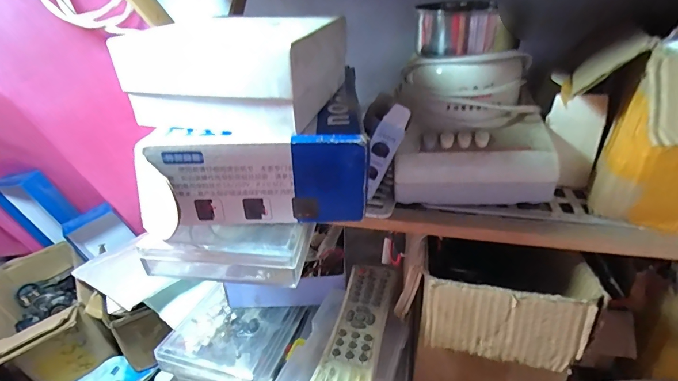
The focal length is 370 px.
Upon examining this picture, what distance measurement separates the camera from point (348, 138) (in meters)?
0.23

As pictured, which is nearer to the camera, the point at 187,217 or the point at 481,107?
the point at 187,217

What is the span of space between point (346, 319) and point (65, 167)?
1.958 feet

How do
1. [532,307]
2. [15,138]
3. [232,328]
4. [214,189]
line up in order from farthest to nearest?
[15,138] > [232,328] > [532,307] > [214,189]

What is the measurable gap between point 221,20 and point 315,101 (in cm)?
15.9

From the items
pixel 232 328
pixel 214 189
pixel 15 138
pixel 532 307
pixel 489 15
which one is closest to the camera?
pixel 214 189

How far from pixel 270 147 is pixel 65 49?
0.48 metres

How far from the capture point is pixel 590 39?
40.9 cm

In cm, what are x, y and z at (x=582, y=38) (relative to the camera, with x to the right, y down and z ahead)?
(27.0, -16.9, 41.1)

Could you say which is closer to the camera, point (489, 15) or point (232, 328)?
point (489, 15)

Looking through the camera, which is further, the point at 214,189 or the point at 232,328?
the point at 232,328

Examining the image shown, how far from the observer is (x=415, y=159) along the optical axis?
12.70 inches

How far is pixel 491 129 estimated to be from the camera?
331 mm

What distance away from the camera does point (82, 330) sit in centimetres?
59.5

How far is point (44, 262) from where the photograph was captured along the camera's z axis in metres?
0.69

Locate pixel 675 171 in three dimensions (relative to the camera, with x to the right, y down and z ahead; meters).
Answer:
(0.243, -0.014, 0.267)

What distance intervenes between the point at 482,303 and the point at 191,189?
0.23 m

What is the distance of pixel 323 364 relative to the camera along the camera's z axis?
0.938ft

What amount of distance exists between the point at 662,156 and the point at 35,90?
76.0cm

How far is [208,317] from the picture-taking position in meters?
0.42

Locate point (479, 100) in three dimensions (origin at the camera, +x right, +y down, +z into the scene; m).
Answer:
(0.124, -0.080, 0.327)

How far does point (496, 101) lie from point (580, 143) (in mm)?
87

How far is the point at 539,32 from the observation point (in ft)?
1.37
